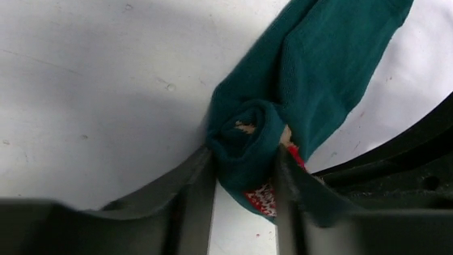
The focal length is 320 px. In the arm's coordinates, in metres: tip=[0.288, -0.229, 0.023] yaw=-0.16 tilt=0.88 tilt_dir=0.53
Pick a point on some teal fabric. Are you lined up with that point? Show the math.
Teal fabric: at (304, 74)
Going straight down, the gripper lands at: (245, 148)
Offset right in the picture ~ 0.042 m
Offset up in the picture ~ 0.028 m
Picture right, in the arm's axes = (cos(yaw), sin(yaw)) = (cos(-0.16), sin(-0.16)) = (0.987, -0.159)
Picture up, in the arm's axes = (-sin(yaw), cos(yaw)) = (0.159, 0.987)
Move = offset right * picture right + offset up * picture up = 0.042 * (0.987, -0.159) + 0.028 * (0.159, 0.987) = (0.046, 0.021) m
Target = tip + move = (0.288, -0.229) + (0.046, 0.021) = (0.334, -0.208) m
Length of the move = sqrt(0.046**2 + 0.021**2) = 0.051 m
Lined up (within 0.02 m)? 0.051 >= 0.02, so no
